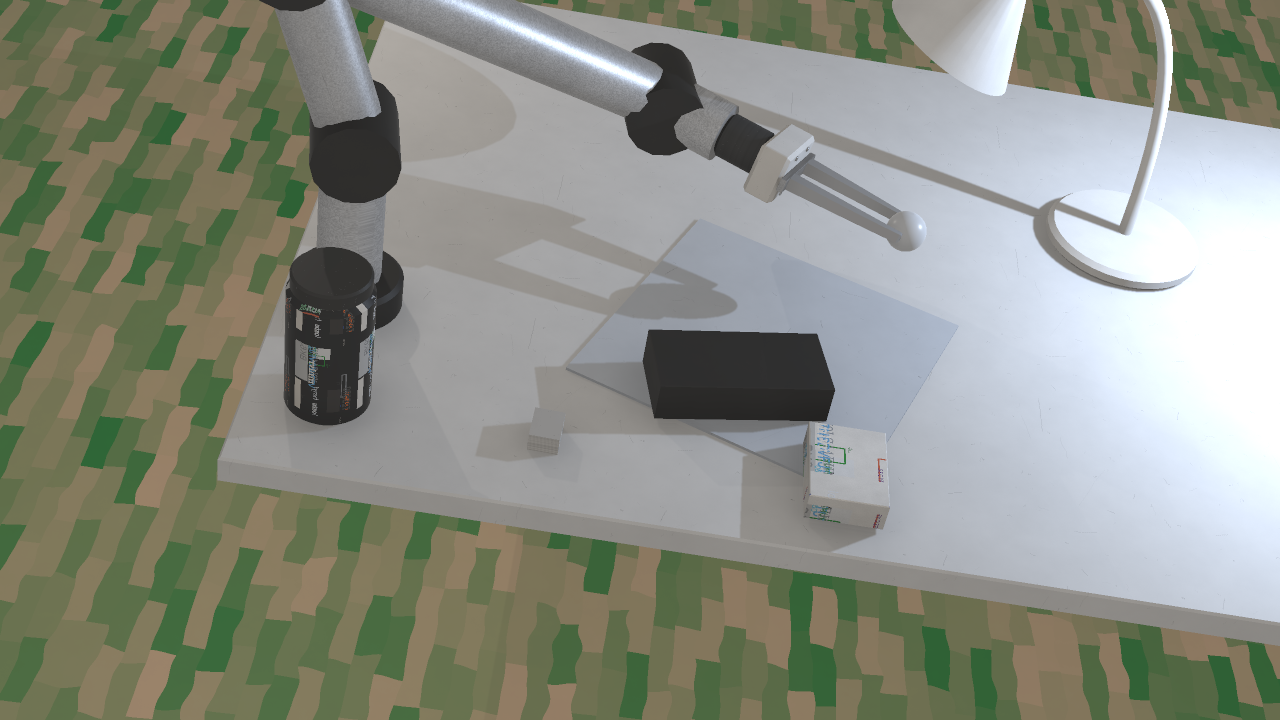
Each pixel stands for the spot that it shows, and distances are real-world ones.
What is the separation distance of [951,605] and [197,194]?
130.0 centimetres

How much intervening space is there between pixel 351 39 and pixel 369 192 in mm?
134

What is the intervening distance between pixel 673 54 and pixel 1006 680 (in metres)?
0.965

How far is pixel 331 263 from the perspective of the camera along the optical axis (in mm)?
1394

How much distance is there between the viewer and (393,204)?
5.580 ft

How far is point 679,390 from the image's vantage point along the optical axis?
1496 millimetres

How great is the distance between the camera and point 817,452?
147.2cm

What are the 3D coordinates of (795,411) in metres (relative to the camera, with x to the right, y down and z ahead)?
(0.136, 0.045, 1.531)

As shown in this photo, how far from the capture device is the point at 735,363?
5.009 ft

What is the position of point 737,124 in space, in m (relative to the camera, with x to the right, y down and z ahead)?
(0.091, -0.219, 1.625)

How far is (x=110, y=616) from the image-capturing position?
2054 millimetres

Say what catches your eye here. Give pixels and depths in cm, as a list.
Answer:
- ball [908,230]: 159.4 cm
- jar [329,336]: 138.4 cm

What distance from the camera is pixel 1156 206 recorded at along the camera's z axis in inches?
73.37

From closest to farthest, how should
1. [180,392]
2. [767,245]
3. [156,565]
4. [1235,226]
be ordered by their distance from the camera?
1. [767,245]
2. [1235,226]
3. [156,565]
4. [180,392]

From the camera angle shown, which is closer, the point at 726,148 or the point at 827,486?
the point at 827,486

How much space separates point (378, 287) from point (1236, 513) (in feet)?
2.560

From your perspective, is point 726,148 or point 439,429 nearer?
point 439,429

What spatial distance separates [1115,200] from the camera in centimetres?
186.1
